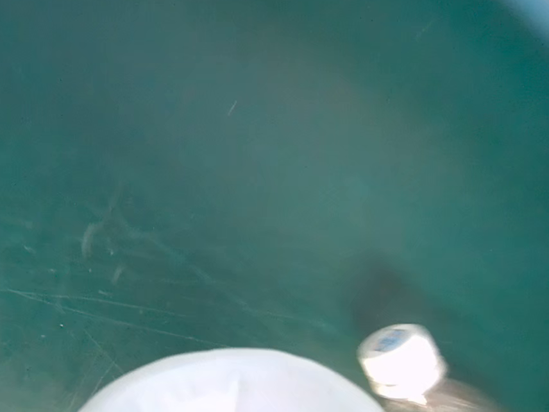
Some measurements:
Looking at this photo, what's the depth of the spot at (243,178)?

I'd say 0.215 meters.

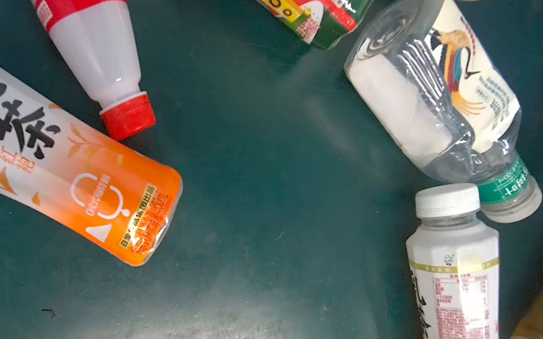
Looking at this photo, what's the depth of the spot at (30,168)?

I'd say 0.146 meters.

